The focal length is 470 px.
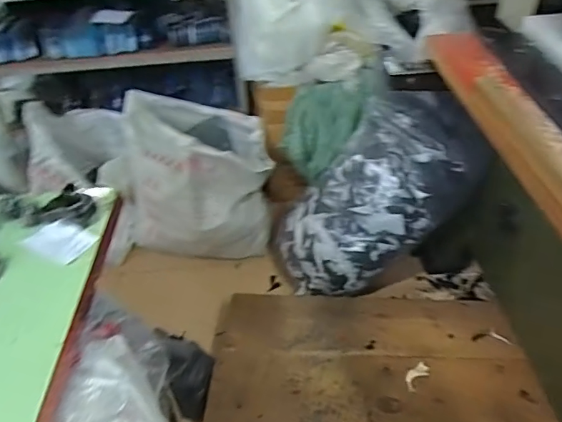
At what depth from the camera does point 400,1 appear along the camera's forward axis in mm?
1360

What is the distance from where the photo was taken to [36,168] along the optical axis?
169.2 cm

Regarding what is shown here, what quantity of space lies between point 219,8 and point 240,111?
43.0 centimetres

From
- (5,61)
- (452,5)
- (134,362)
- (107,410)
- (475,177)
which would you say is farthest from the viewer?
(5,61)

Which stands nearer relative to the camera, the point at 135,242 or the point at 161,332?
the point at 161,332

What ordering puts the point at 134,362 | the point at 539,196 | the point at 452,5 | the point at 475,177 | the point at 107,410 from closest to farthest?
1. the point at 539,196
2. the point at 107,410
3. the point at 134,362
4. the point at 452,5
5. the point at 475,177

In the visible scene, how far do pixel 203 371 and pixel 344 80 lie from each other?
1167mm

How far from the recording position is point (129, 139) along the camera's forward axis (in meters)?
1.898

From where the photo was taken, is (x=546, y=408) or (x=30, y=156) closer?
(x=546, y=408)

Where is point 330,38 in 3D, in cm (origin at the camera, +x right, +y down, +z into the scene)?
(18.7, -64.8, 178.3)

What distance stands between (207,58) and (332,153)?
2.179 feet

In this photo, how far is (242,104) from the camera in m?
2.077

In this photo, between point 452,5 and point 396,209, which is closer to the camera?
point 452,5

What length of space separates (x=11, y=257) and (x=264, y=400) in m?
0.787

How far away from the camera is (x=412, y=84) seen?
1.109 m

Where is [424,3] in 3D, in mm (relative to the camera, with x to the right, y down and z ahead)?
(371, -538, 1226)

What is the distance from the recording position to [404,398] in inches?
56.39

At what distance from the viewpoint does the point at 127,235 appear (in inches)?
71.76

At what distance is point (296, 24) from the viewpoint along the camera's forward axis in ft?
5.624

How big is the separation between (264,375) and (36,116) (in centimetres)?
123.0

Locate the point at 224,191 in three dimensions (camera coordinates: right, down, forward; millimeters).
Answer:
(-226, -78, 1879)

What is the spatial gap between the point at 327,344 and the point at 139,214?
33.83 inches

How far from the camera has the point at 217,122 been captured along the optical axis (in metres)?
2.015
